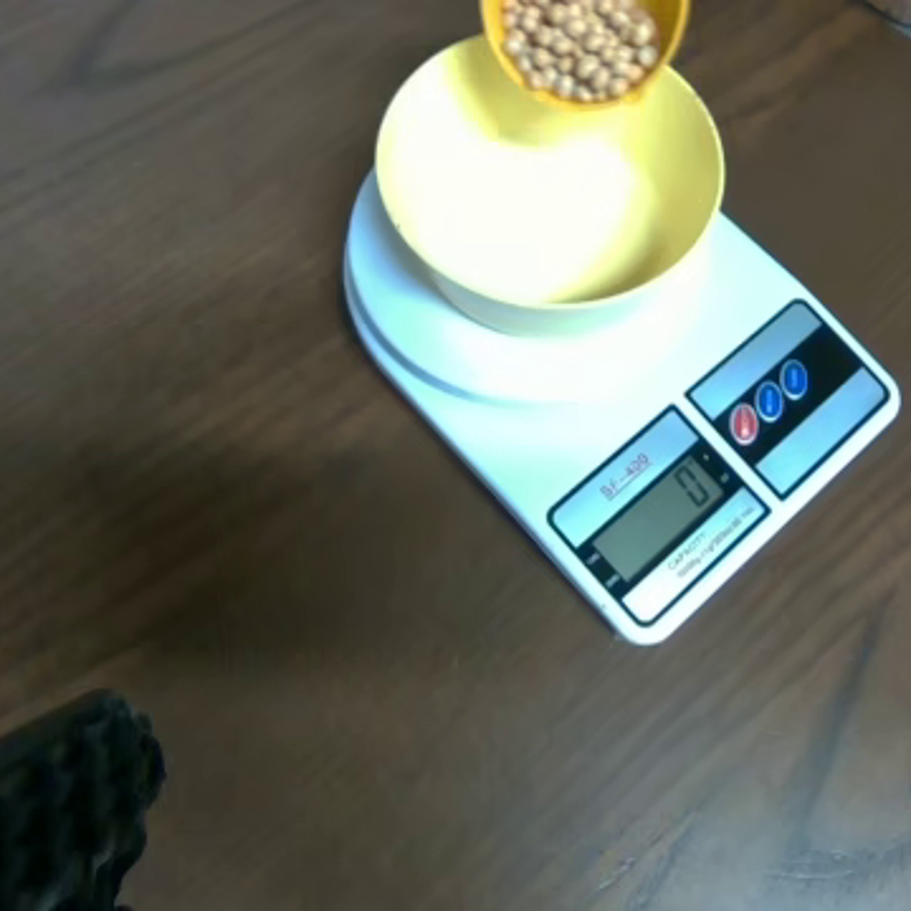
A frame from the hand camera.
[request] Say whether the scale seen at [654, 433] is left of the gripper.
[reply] No
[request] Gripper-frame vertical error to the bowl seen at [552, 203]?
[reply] 0.8 inches up
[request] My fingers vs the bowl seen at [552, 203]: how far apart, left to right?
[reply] 0.1 inches right
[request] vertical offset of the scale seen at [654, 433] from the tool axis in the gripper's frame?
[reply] 2.3 inches down
